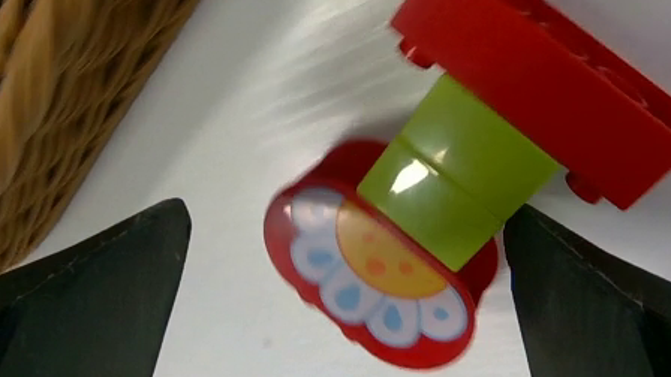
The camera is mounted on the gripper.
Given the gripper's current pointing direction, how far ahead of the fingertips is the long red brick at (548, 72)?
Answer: roughly 5 millimeters
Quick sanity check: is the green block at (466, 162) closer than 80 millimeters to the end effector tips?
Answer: yes
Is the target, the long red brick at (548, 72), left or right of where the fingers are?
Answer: right
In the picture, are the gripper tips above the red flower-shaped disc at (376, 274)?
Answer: yes
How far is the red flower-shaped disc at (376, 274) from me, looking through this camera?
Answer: roughly 149 millimeters
